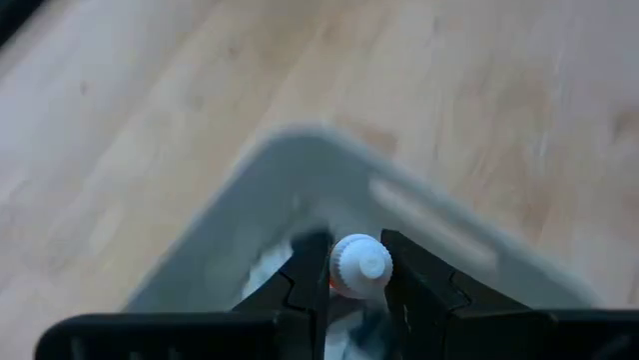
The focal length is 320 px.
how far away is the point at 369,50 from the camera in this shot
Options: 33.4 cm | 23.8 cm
23.8 cm

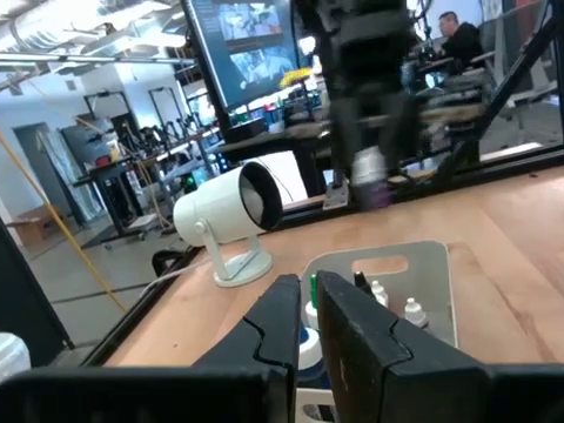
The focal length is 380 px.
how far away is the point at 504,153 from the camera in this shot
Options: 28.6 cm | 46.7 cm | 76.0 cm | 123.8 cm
76.0 cm

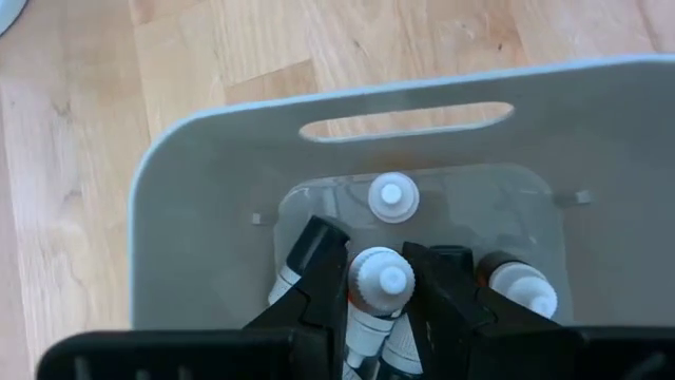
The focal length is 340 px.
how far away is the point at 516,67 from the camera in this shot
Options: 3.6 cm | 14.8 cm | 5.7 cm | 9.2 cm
14.8 cm

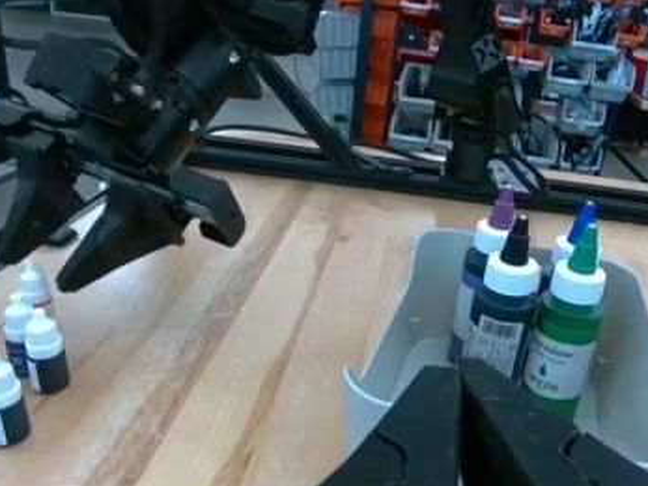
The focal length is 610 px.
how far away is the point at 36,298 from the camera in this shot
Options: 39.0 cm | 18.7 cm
39.0 cm

